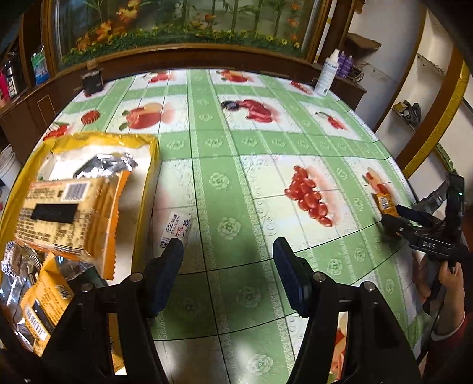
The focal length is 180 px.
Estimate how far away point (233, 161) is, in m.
0.229
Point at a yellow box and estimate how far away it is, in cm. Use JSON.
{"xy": [151, 177], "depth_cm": 15.3}
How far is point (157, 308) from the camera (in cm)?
6.3
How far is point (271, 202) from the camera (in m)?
0.199
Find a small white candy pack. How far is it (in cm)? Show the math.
Position in the image: (176, 229)
Endpoints: (163, 231), (187, 238)
Span in pixels = √((187 − 163)² + (238 − 231)²) = 25 px
Physical span ≈ 2.4 cm
Distance from the camera = focal length × physical span ÷ span in pixels = 180 × 2.4 ÷ 25 = 17.3 cm
